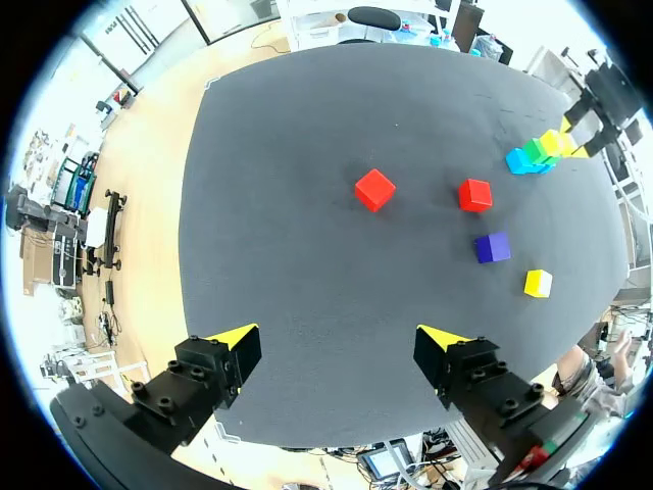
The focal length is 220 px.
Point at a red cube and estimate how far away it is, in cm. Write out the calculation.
Position in the image: (374, 189)
Opposite edges: (362, 178), (386, 201)
Span in pixels = sqrt((386 - 362)**2 + (201 - 178)**2) = 33 px
Actual span ~ 3.4 cm
Depth = focal length * actual span / span in pixels = 220 * 3.4 / 33 = 22.7 cm
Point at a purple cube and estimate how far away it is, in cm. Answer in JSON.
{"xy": [493, 247], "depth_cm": 18.9}
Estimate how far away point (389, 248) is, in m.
0.228
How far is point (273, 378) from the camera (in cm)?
21.5
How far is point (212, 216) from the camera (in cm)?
24.9
